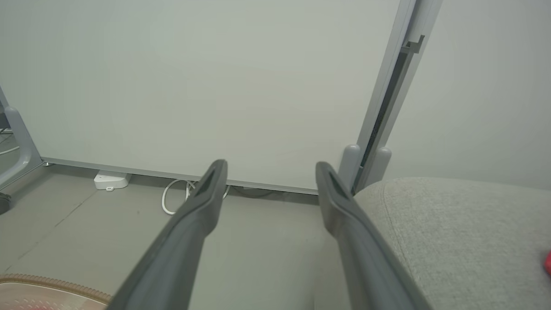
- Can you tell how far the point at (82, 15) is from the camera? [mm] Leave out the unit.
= 460
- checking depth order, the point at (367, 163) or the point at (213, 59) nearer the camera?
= point at (213, 59)
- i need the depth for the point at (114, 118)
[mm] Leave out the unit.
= 586
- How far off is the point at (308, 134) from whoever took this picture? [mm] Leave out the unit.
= 575
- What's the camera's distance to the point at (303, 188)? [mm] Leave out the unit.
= 667
